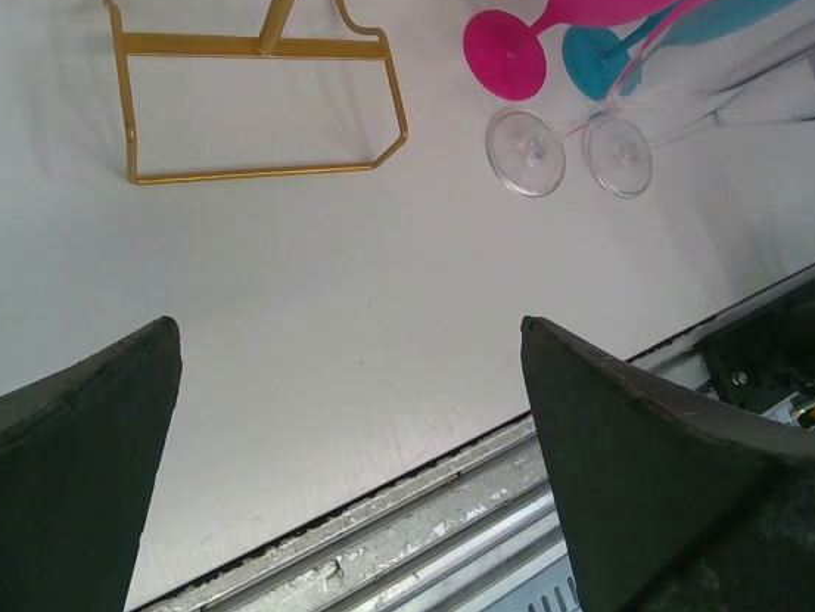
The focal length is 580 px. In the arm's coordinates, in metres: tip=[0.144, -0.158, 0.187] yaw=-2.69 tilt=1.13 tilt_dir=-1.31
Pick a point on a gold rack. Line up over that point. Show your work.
Gold rack: pixel (270, 46)
Going straight down, the gripper lands at: (230, 364)
Gap right in the picture ≈ 0.005 m
Gap up in the picture ≈ 0.161 m
Picture right, in the arm's axes = (cos(yaw), sin(yaw)) = (cos(-2.69), sin(-2.69)) = (-0.900, -0.436)
Picture up, in the arm's axes = (-sin(yaw), cos(yaw)) = (0.436, -0.900)
Move = gap right × picture right + gap up × picture up = 0.005 × (-0.900, -0.436) + 0.161 × (0.436, -0.900) = (0.066, -0.147) m
New position = tip + move = (0.144, -0.158) + (0.066, -0.147) = (0.210, -0.305) m
Length of the move = √(0.066² + (-0.147)²) = 0.161 m
Lined up already (within 0.02 m)? 0.161 ≥ 0.02, so no
